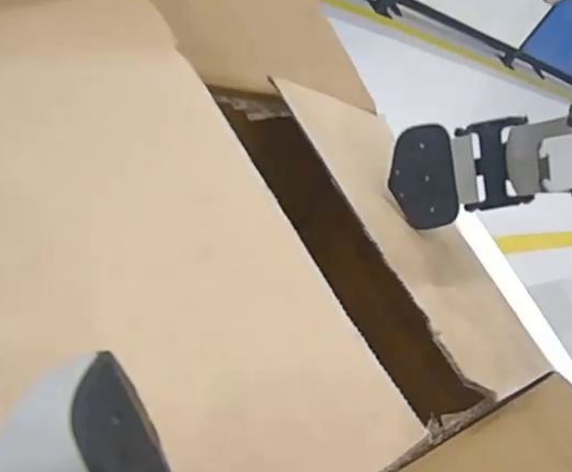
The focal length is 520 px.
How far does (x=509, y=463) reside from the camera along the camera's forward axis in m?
0.22

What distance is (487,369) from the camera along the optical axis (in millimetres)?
275

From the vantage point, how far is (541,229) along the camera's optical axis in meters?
2.49

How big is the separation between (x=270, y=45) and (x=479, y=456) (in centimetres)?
28.9

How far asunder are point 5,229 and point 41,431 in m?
0.12

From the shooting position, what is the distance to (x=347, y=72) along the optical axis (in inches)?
16.61

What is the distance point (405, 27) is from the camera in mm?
3147

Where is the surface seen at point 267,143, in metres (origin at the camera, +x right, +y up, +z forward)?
(-0.010, 0.057, 0.360)

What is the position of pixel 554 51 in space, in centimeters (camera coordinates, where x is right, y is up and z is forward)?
(196.8, 138.2, 394.2)

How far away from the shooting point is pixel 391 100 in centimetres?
250.7

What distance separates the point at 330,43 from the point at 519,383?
28.9cm

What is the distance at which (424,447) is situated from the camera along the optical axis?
0.22 meters

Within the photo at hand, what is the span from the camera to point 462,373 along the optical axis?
0.856ft

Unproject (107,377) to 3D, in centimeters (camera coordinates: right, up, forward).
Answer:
(-3.5, -2.8, 10.5)

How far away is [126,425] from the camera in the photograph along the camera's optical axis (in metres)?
0.10
